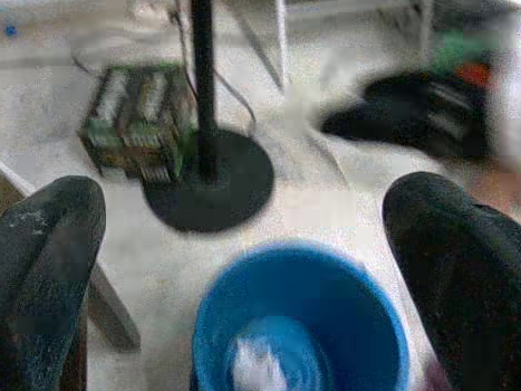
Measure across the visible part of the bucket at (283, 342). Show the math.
Real size ~ 26.9 cm
Opposite edges: (192, 342), (405, 342)
Size in pixels = 405 - 192 = 213 px
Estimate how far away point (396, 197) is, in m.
0.099
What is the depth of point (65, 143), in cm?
104.3
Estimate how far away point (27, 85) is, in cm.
114.7
